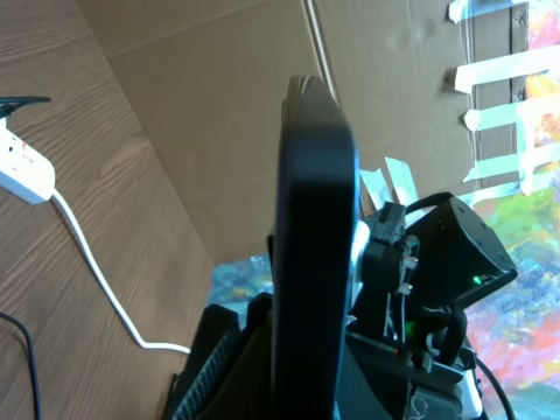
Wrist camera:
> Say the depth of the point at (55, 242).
Roughly 51.9 centimeters.
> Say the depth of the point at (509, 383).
Roughly 139.2 centimeters.
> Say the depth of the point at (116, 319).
Roughly 59.6 centimeters.
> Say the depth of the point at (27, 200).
Roughly 48.7 centimeters.
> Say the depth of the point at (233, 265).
Roughly 111.2 centimeters.
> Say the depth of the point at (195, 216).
Roughly 100.8 centimeters.
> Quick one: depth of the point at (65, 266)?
About 52.3 centimeters.
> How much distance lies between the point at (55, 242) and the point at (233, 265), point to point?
It's about 63.0 centimeters.
